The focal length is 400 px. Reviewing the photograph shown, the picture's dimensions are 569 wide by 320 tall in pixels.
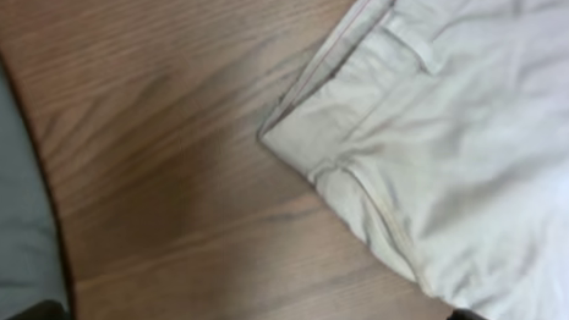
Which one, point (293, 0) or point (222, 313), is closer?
point (293, 0)

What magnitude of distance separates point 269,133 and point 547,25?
220 millimetres

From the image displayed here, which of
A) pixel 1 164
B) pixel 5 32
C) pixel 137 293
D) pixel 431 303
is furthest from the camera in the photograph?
pixel 431 303

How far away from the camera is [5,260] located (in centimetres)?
25.3

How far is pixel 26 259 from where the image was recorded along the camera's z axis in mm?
256

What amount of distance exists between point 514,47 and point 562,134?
0.265 ft

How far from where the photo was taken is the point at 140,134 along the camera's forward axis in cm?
28.6

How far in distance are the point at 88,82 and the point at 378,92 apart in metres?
0.21

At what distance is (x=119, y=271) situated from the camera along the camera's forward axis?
0.978 ft

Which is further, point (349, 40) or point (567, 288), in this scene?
point (567, 288)

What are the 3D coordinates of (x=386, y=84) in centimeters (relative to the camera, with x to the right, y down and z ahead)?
(7.3, -5.4, 29.9)

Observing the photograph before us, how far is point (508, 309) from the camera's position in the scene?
1.060 ft

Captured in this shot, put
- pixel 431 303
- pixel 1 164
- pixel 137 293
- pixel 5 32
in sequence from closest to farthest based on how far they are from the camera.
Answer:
pixel 1 164 → pixel 5 32 → pixel 137 293 → pixel 431 303

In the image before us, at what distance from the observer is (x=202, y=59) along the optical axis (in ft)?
0.93

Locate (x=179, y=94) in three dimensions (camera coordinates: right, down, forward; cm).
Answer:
(-7.6, -4.7, 28.6)

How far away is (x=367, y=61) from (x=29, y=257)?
273 millimetres

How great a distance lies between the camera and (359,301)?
1.069ft

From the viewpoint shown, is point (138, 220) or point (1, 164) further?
point (138, 220)

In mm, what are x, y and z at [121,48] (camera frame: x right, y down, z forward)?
(-115, -79, 277)

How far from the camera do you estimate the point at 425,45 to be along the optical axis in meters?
0.30

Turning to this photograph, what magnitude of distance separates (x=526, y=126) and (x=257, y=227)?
0.729 feet

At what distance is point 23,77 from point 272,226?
8.26 inches

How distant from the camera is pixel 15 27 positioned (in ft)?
0.87
